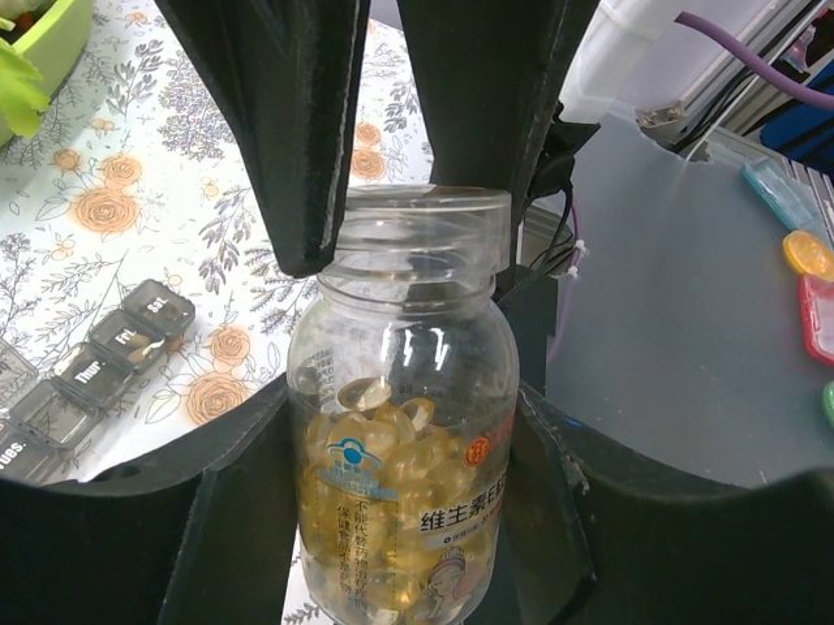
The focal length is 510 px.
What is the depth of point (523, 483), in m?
0.104
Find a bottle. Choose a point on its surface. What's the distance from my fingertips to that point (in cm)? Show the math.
Where the fingertips would meet: at (402, 379), depth ≈ 14.9 cm
Bottle: at (404, 357), depth ≈ 9.5 cm
Forward = object depth − fingertip depth = 9.5 − 14.9 = -5.4 cm
Right of the fingertips ≈ 0.1 cm
Down from the fingertips ≈ -1.1 cm
Total distance = √(forward² + right² + down²) = √((-5.4)² + 0.1² + (-1.1)²) = 5.5 cm
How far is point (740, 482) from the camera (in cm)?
44.0
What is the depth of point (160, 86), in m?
0.449
